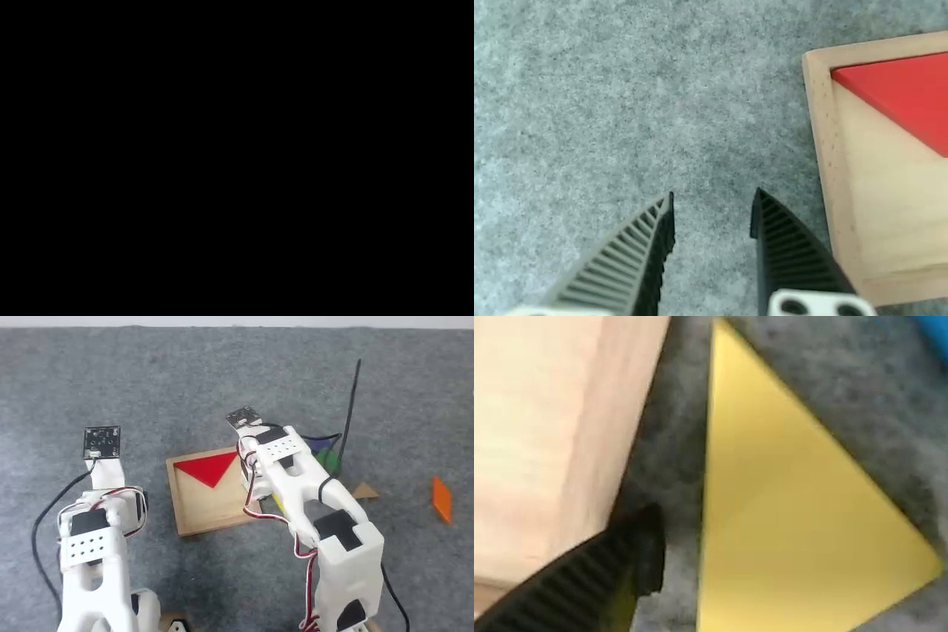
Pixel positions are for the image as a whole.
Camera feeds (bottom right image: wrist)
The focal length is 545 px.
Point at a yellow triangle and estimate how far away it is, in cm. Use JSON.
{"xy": [787, 530], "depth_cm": 10.7}
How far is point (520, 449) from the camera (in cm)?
10.7
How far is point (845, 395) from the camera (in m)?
0.103
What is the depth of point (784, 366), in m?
0.100
